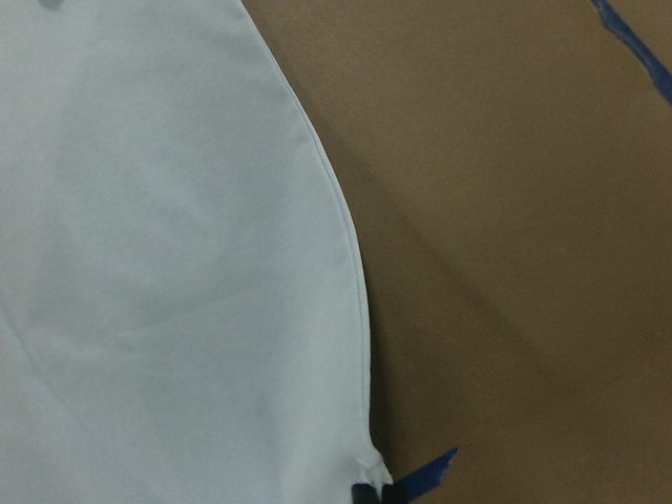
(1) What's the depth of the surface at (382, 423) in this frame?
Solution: 22.6 cm
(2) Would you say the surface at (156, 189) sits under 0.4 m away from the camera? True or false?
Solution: True
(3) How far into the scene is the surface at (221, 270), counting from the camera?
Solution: 25.2 cm
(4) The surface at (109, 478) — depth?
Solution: 23.9 cm
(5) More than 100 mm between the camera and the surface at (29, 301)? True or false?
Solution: True
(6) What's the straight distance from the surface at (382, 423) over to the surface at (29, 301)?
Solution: 20.1 cm
